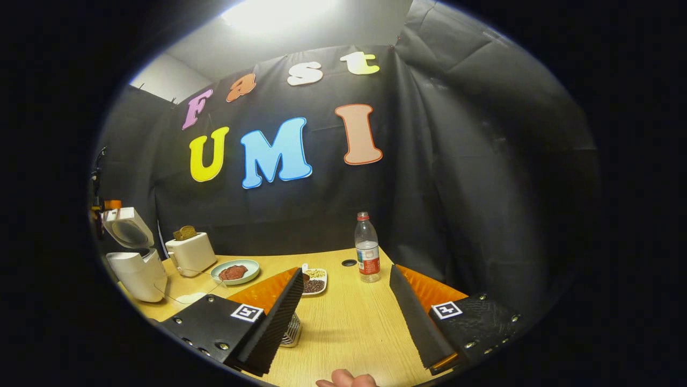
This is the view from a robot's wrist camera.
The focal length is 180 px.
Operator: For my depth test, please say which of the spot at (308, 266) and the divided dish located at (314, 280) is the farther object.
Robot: The spot at (308, 266).
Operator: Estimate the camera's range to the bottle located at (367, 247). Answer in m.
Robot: 0.408 m.
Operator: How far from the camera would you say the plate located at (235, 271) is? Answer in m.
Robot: 0.475 m.
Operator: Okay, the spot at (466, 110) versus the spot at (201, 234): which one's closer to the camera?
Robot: The spot at (466, 110).
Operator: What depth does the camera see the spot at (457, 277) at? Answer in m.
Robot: 0.485 m.
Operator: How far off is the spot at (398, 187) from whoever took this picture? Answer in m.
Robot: 0.670 m.
